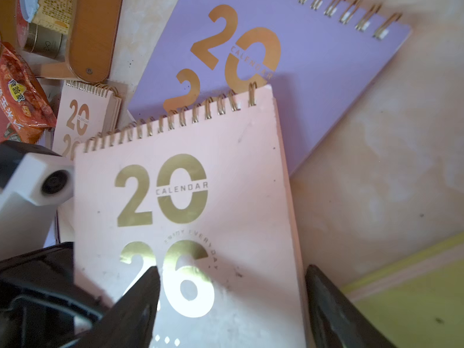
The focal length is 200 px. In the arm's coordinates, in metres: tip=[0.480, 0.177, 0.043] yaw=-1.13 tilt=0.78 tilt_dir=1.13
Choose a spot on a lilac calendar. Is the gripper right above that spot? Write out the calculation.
Lilac calendar: pixel (315, 45)
Where the gripper would land: (231, 278)
Offset right in the image ≈ 0.040 m
Offset up in the image ≈ 0.107 m
Image right, in the arm's axes = (cos(yaw), sin(yaw)) = (cos(-1.13), sin(-1.13)) = (0.427, -0.904)
Image up, in the arm's axes = (-sin(yaw), cos(yaw)) = (0.904, 0.427)
Move = offset right * image right + offset up * image up = 0.040 * (0.427, -0.904) + 0.107 * (0.904, 0.427) = (0.114, 0.010) m
Target = tip + move = (0.480, 0.177) + (0.114, 0.010) = (0.594, 0.187) m
Length of the move = sqrt(0.114^2 + 0.010^2) = 0.114 m
Lined up (within 0.02 m)? 0.114 >= 0.02, so no
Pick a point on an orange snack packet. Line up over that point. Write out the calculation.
Orange snack packet: pixel (16, 90)
Where the gripper would land: (231, 278)
Offset right in the image ≈ -0.385 m
Offset up in the image ≈ 0.178 m
Image right, in the arm's axes = (cos(yaw), sin(yaw)) = (cos(-1.13), sin(-1.13)) = (0.427, -0.904)
Image up, in the arm's axes = (-sin(yaw), cos(yaw)) = (0.904, 0.427)
Move = offset right * image right + offset up * image up = -0.385 * (0.427, -0.904) + 0.178 * (0.904, 0.427) = (-0.003, 0.424) m
Target = tip + move = (0.480, 0.177) + (-0.003, 0.424) = (0.477, 0.601) m
Length of the move = sqrt((-0.003)^2 + 0.424^2) = 0.424 m
Lined up already (within 0.02 m)? 0.424 >= 0.02, so no
